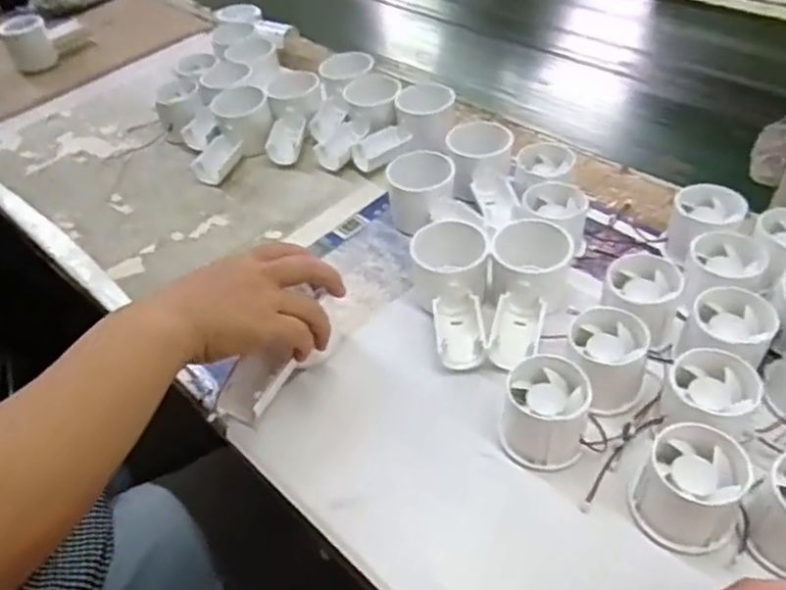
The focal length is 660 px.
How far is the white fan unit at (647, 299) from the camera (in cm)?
47.1
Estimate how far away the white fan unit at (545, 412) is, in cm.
42.0
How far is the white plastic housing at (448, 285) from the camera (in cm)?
50.5
